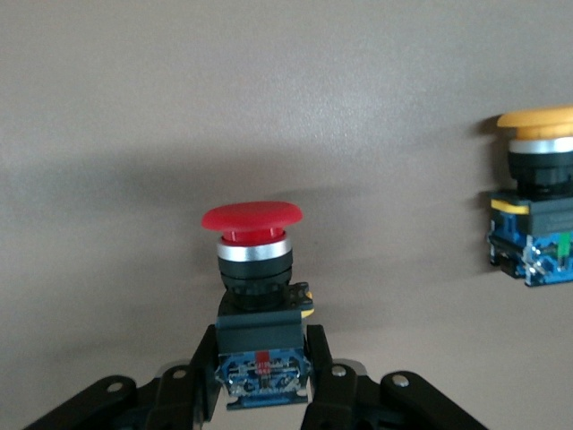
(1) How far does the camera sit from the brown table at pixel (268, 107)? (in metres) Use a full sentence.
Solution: The brown table at pixel (268, 107) sits 0.159 m from the camera.
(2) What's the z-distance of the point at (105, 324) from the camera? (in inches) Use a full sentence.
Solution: The point at (105, 324) lies at roughly 7.0 in from the camera.
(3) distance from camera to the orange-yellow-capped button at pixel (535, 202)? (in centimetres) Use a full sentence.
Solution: Looking through the camera, the orange-yellow-capped button at pixel (535, 202) is about 14.5 cm away.
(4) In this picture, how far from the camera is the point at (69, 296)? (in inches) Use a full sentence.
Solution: The point at (69, 296) appears at a camera distance of 6.8 in.
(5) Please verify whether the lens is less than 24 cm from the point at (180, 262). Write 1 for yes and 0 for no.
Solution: 1
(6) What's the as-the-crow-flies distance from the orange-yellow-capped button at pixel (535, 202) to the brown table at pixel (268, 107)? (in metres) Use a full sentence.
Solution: distance from the orange-yellow-capped button at pixel (535, 202) to the brown table at pixel (268, 107) is roughly 0.123 m
